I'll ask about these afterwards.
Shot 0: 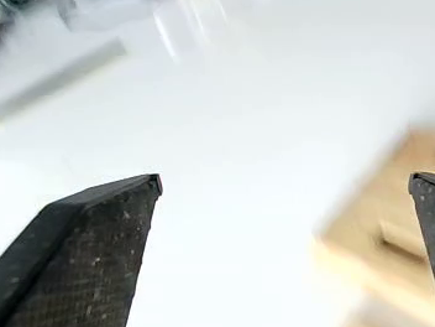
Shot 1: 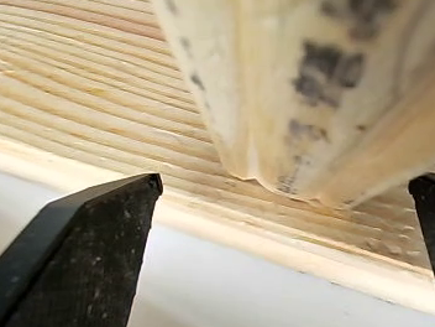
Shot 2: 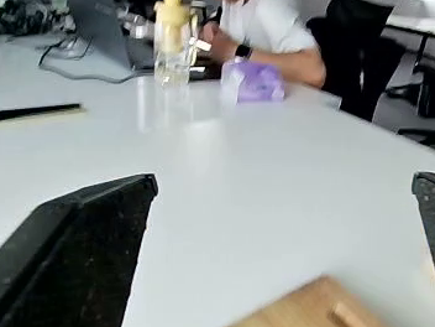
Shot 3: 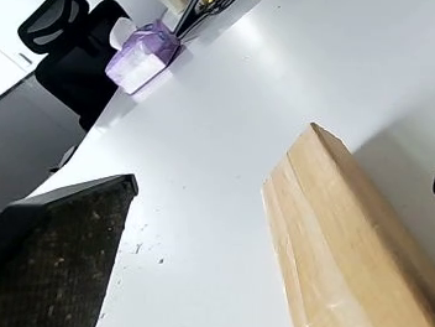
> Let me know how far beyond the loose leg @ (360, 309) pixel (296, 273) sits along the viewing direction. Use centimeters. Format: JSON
{"answer_cm": 2.6}
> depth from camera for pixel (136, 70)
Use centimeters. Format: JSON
{"answer_cm": 69.2}
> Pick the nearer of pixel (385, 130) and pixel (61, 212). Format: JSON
{"answer": "pixel (61, 212)"}
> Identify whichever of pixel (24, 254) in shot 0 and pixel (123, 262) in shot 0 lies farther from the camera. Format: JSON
{"answer": "pixel (123, 262) in shot 0"}
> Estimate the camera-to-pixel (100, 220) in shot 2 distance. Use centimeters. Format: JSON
{"answer_cm": 7.7}
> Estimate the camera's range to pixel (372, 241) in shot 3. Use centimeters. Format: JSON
{"answer_cm": 9.3}
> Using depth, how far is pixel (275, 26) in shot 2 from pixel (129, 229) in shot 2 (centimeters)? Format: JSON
{"answer_cm": 101.8}
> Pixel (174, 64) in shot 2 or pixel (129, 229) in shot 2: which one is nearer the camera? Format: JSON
{"answer": "pixel (129, 229) in shot 2"}
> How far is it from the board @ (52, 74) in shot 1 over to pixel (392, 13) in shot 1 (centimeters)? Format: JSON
{"answer_cm": 12.5}
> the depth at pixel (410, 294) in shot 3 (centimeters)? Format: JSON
{"answer_cm": 7.8}
